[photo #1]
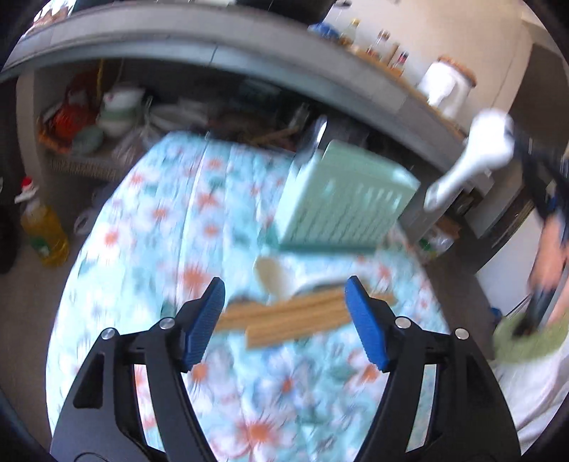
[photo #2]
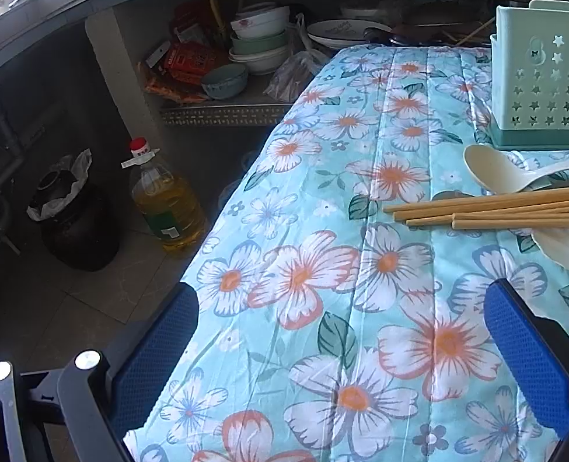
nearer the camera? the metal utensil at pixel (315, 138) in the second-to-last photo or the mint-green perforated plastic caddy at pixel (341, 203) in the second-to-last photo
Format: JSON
{"value": "metal utensil"}

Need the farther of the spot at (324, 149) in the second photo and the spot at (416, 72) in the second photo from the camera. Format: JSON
{"value": "spot at (416, 72) in the second photo"}

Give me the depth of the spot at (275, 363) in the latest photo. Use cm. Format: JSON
{"value_cm": 19.6}

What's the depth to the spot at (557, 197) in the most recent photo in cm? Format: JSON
{"value_cm": 22.0}

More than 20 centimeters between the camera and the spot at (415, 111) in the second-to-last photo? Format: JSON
{"value": true}

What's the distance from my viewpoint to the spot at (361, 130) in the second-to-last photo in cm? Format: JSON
{"value_cm": 63.8}

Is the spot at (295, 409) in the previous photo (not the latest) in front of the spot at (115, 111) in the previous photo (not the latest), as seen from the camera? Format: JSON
{"value": true}

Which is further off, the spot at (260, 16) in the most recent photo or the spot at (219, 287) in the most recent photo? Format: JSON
{"value": "spot at (260, 16) in the most recent photo"}

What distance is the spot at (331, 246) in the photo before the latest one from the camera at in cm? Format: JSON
{"value_cm": 30.0}

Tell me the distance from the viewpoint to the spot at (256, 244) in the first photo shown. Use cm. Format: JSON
{"value_cm": 26.7}

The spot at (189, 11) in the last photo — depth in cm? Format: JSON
{"value_cm": 82.5}

